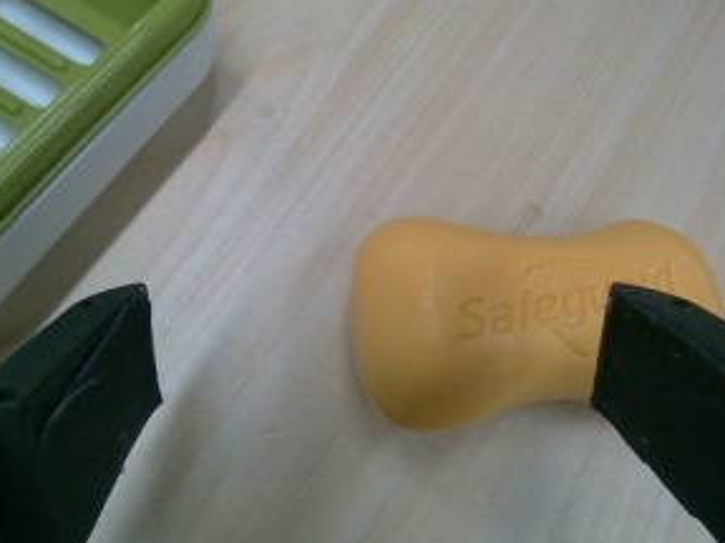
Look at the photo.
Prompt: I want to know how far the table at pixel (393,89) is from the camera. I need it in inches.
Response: 6.7

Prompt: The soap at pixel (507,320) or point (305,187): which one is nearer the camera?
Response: soap at pixel (507,320)

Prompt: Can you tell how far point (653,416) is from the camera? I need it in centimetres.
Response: 8.4

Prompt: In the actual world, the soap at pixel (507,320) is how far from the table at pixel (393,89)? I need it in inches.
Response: 3.4

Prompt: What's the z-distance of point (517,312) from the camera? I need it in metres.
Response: 0.121

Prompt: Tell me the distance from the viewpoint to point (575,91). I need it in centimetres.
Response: 18.3

